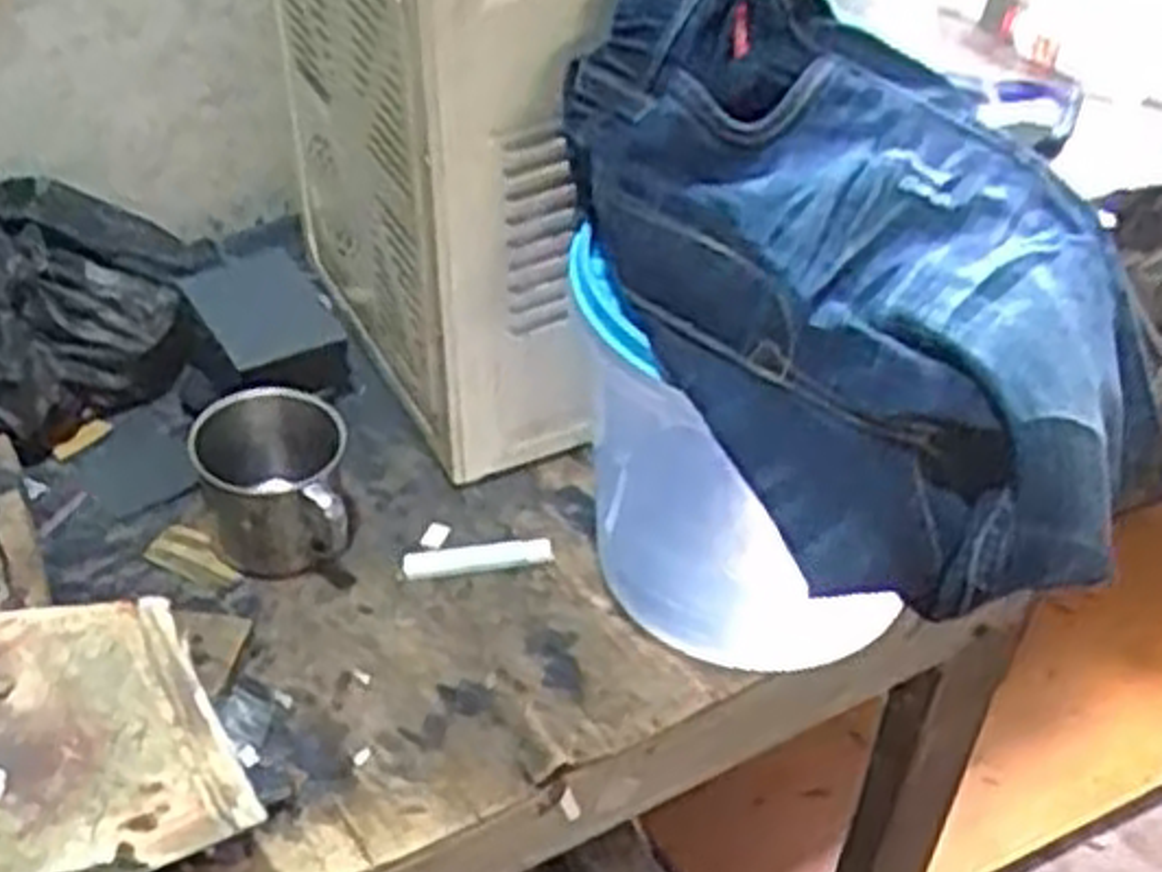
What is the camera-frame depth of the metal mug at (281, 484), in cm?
76.9
